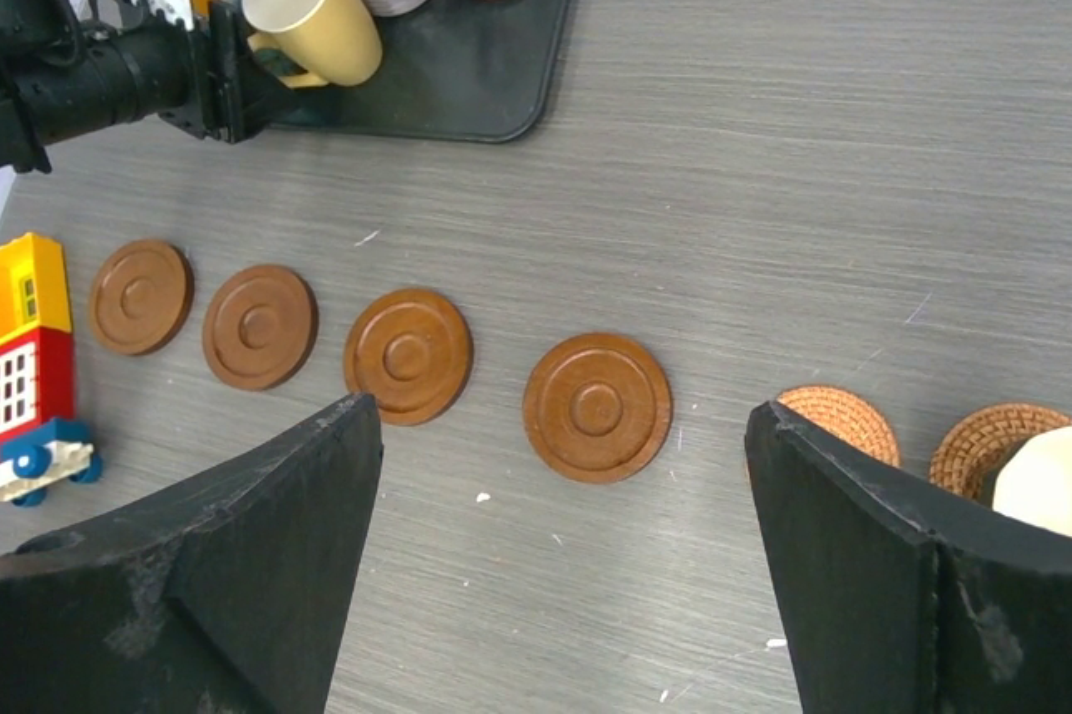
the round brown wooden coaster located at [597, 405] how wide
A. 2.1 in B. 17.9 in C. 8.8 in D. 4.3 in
D. 4.3 in
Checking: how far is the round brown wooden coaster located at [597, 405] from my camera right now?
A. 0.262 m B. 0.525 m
B. 0.525 m
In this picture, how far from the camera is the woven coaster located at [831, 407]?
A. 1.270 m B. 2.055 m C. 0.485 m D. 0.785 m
C. 0.485 m
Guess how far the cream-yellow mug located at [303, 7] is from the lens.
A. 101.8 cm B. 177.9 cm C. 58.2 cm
C. 58.2 cm
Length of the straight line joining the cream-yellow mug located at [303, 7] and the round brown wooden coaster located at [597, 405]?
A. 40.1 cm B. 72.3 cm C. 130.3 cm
A. 40.1 cm
